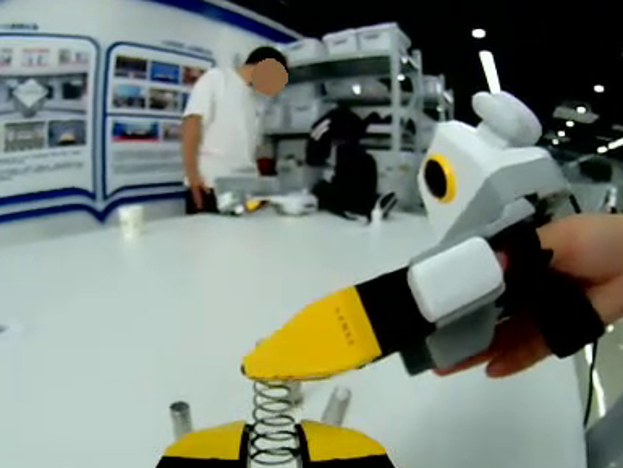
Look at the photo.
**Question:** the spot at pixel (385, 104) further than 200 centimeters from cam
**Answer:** Yep.

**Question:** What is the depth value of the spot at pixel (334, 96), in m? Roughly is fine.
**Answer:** The spot at pixel (334, 96) sits about 3.40 meters away.

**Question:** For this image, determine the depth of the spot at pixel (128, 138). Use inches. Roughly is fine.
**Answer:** The spot at pixel (128, 138) sits about 81 inches away.

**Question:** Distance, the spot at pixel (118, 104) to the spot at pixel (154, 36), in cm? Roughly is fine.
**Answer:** They're about 61 centimeters apart.

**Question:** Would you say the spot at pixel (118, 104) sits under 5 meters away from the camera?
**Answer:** Yep.

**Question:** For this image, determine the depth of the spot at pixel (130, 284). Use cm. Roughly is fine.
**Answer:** 50 centimeters.

